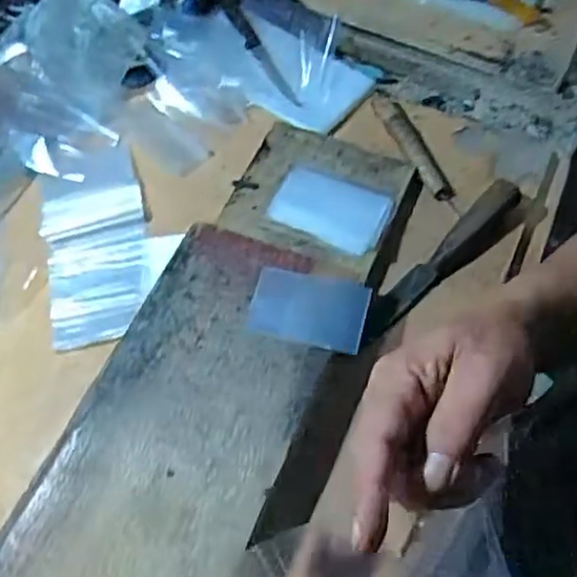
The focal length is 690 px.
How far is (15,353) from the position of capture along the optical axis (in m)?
0.673

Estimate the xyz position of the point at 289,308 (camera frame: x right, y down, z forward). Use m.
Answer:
(0.001, 0.018, 0.607)

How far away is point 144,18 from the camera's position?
80.8cm

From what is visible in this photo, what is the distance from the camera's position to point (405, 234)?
693mm

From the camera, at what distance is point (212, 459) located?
1.800 feet

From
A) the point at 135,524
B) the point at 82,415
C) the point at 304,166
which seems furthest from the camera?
the point at 304,166

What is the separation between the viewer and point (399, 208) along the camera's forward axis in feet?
2.252

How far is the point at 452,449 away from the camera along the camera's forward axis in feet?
1.000

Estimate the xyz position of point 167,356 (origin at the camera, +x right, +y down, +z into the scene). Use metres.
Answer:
(-0.103, 0.059, 0.596)

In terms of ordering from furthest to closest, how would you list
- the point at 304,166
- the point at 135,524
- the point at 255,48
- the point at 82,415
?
the point at 255,48
the point at 304,166
the point at 82,415
the point at 135,524

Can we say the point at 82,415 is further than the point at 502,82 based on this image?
No

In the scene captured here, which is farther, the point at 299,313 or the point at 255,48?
the point at 255,48

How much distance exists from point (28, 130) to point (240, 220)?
261 millimetres

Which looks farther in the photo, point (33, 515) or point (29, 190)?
point (29, 190)

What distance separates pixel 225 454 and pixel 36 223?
1.145 feet

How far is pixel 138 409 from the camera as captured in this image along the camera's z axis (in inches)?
22.58

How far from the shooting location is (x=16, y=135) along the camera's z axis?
75.2 cm

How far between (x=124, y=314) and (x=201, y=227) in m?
0.114

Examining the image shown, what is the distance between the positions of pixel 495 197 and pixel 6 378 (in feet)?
1.637

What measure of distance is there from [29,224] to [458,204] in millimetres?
447

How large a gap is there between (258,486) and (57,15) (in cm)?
57.1

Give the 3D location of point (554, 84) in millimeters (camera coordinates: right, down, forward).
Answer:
(301, -230, 770)

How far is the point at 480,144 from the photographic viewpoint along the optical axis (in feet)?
2.458
